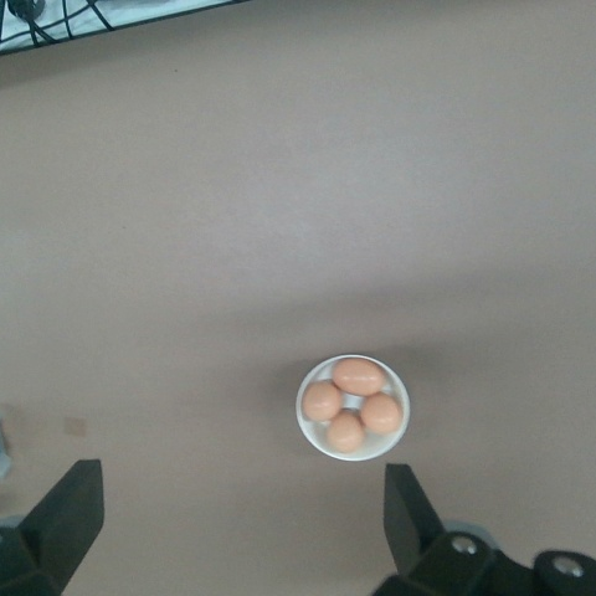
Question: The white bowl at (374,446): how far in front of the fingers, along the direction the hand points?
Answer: ~35.1 cm

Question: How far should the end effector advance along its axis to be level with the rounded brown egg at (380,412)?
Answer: ~34.4 cm

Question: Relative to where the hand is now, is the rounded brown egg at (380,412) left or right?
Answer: right

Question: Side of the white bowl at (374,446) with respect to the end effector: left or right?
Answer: right

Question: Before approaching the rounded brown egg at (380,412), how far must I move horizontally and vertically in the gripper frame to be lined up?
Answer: right: 12.3 cm, then down: 10.3 cm

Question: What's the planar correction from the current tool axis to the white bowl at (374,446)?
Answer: right: 11.8 cm, then down: 14.4 cm

